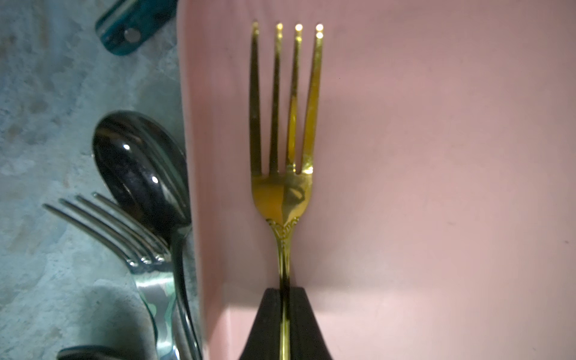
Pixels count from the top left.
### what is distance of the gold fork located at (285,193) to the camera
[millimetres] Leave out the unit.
88

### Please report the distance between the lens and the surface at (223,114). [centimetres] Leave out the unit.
8.8

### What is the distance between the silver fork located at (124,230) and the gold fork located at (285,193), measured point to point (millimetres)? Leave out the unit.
83

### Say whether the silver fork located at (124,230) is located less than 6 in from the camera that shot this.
Yes

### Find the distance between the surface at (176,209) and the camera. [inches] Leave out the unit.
3.6

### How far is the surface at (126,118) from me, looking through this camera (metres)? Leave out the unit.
0.082

